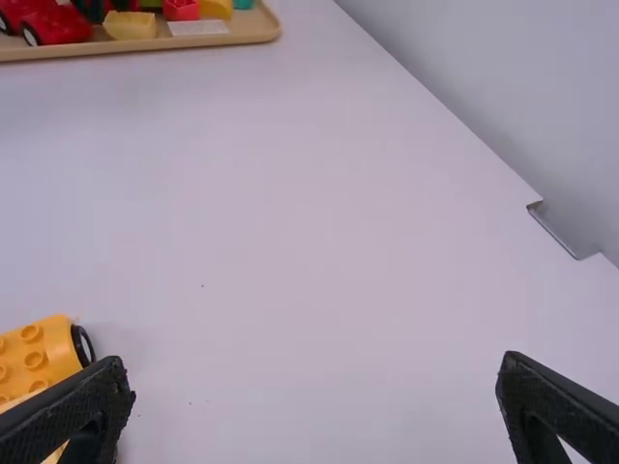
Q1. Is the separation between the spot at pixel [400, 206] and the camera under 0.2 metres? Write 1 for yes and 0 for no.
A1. 0

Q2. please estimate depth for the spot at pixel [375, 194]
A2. 332 millimetres.

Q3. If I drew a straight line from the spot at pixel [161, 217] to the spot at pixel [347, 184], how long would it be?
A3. 157 millimetres.

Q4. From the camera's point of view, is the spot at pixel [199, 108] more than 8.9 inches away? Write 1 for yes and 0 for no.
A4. 1

